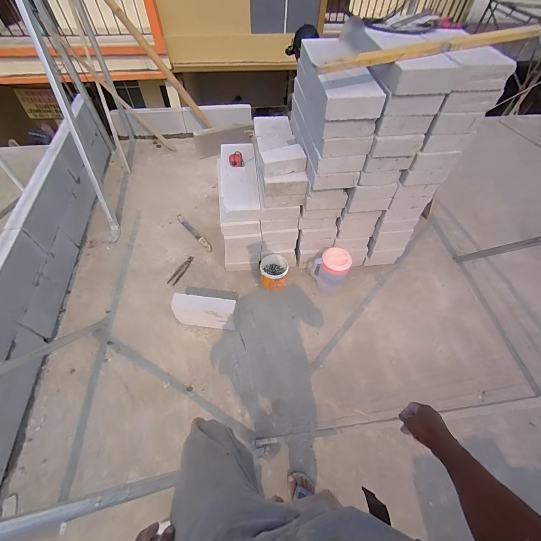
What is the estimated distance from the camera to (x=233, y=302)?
131.0 centimetres

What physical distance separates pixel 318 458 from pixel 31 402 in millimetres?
1309

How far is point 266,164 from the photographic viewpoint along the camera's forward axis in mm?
1215

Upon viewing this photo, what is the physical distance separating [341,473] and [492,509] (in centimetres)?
91.6

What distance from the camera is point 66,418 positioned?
121.0 cm

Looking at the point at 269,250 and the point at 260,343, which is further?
the point at 269,250

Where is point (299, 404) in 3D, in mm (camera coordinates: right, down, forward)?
(135, 626, 1249)

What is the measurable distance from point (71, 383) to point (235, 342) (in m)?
0.79

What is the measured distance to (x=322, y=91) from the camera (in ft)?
3.08

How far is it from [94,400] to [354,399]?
121.6cm

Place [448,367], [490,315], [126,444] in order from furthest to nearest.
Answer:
1. [490,315]
2. [448,367]
3. [126,444]

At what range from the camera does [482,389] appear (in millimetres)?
1300

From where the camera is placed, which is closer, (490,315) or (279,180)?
(279,180)

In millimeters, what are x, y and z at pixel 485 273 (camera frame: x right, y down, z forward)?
(1390, 18, 1725)

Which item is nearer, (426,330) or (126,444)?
(126,444)

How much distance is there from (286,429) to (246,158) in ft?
4.74

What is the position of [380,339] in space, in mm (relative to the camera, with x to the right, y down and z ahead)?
(602, 377, 1459)

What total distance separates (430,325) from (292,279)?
819 mm

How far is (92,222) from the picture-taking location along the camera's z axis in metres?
1.88

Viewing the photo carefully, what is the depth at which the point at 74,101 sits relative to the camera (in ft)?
6.80

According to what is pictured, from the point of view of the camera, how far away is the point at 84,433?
119.0cm

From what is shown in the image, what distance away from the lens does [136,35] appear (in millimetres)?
1882

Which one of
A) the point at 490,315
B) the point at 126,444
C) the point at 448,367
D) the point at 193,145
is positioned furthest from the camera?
the point at 193,145
